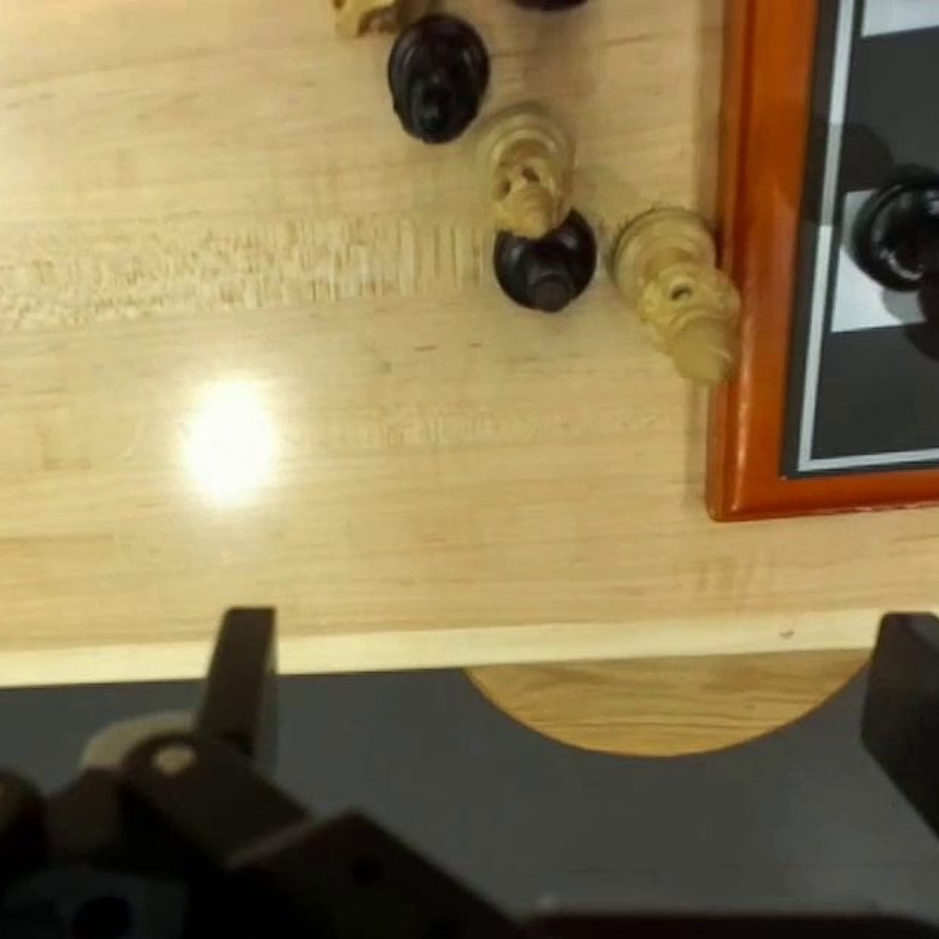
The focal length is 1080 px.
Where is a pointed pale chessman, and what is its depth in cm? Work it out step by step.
Pixel: (673, 285)
Edge pixels: (642, 318), (725, 276)
Size in the image = √((725 - 642)² + (318 - 276)²) = 93 px
True size ≈ 2.4 cm
Depth = focal length · true size / size in the image = 1080 · 2.4 / 93 = 27.9 cm
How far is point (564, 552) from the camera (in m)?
0.386
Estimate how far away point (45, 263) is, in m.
0.341
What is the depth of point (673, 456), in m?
0.361
